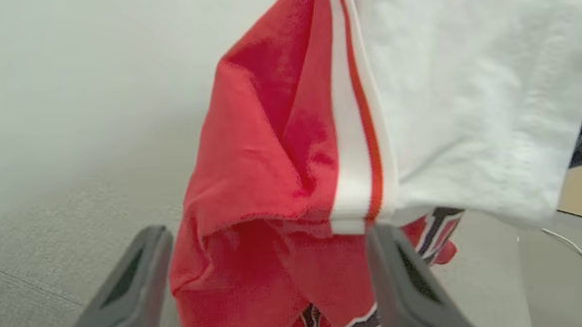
Query: The spot at <461, 4> is it farther from camera than the spot at <8, 239>? (yes/no)
Result: No
Query: Guess how far the spot at <223, 284> is from the lens. Report lengths in cm.
Result: About 16.4 cm
Query: Is the spot at <202, 22> or the spot at <315, 24> the nearer one?
Result: The spot at <315, 24>
